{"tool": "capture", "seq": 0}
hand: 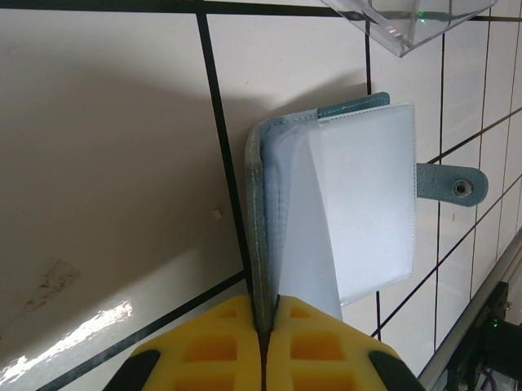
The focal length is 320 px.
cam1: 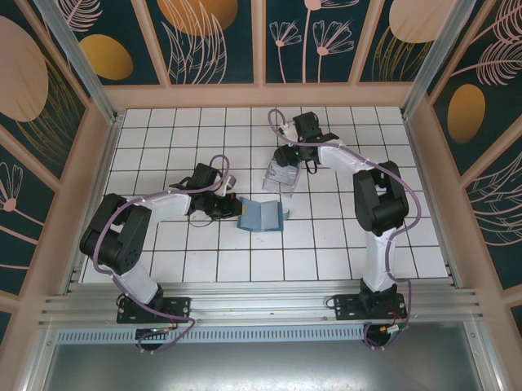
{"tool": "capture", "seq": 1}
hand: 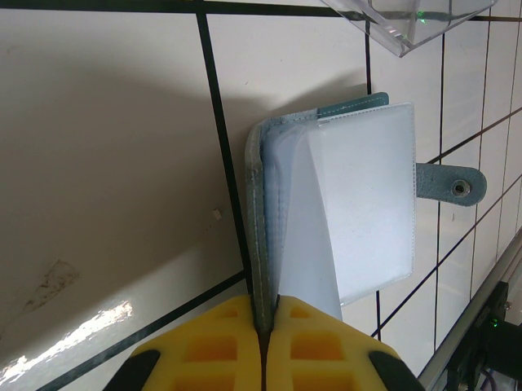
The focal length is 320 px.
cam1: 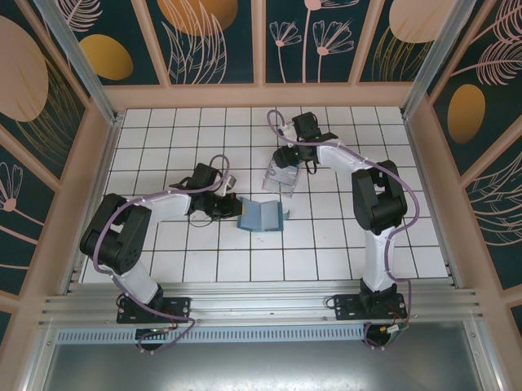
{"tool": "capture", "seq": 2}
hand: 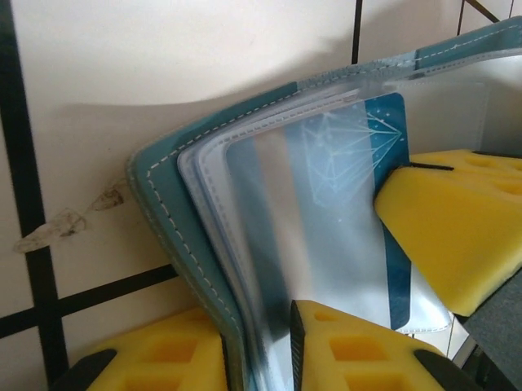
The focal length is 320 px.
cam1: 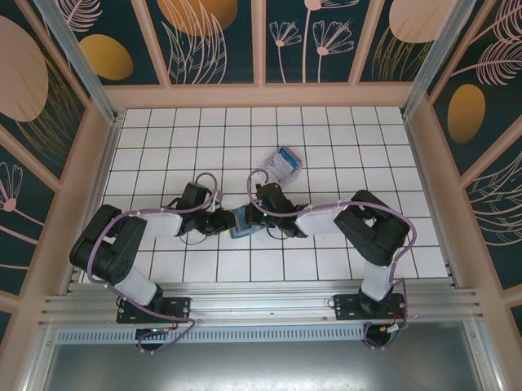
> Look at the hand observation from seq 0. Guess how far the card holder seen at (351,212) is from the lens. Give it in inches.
about 5.6 in
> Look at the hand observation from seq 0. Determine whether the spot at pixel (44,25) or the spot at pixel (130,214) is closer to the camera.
the spot at pixel (44,25)
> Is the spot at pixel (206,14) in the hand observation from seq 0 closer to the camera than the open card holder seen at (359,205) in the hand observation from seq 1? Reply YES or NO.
YES
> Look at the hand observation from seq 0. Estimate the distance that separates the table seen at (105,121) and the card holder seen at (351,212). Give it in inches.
about 4.0 in
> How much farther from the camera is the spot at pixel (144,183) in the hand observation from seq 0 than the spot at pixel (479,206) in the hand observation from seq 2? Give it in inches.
1.0 in
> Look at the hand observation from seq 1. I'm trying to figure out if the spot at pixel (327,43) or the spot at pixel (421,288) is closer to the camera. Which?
the spot at pixel (327,43)
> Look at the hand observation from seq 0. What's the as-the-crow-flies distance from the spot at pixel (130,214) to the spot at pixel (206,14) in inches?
about 2.8 in
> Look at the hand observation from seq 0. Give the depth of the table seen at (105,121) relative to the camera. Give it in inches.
about 3.6 in
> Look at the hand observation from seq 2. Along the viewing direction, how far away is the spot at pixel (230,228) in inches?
about 2.9 in
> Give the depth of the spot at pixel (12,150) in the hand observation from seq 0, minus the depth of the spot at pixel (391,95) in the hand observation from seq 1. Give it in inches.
-4.4 in
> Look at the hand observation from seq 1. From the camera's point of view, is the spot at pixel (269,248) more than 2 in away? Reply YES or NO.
YES
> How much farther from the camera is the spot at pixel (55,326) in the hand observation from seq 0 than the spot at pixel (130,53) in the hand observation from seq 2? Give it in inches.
1.1 in
